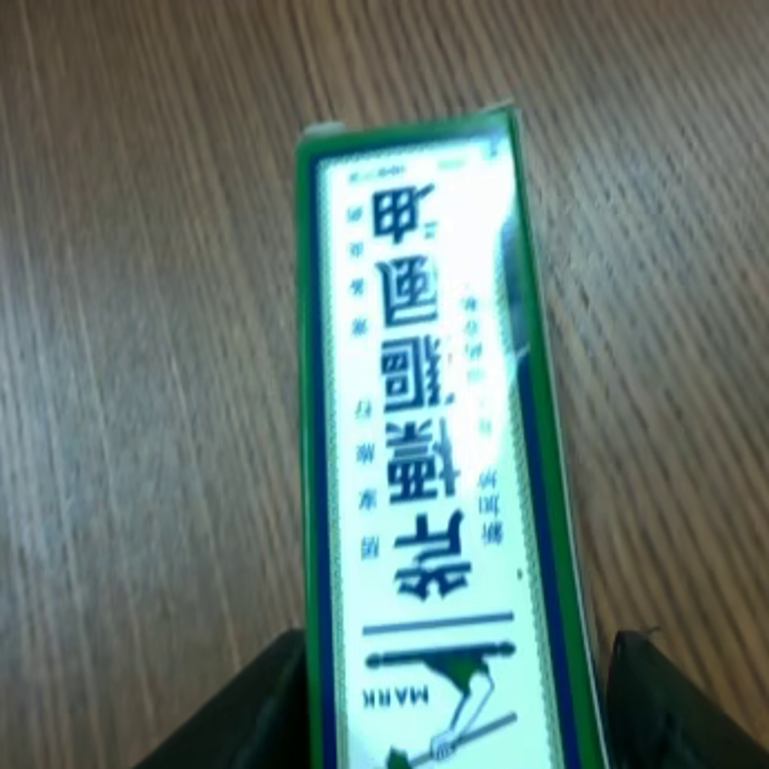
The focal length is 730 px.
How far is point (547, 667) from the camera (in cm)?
7.6
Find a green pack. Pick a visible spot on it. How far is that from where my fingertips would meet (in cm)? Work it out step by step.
Where the fingertips would meet: pixel (461, 664), depth ≈ 9.5 cm
Green pack: pixel (449, 645), depth ≈ 7.7 cm
Forward = object depth − fingertip depth = 7.7 − 9.5 = -1.8 cm
Right of the fingertips ≈ -0.1 cm
Down from the fingertips ≈ -0.9 cm
Distance = √(forward² + right² + down²) = √((-1.8)² + (-0.1)² + (-0.9)²) = 2.0 cm
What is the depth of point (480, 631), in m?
0.08
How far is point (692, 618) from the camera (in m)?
0.10
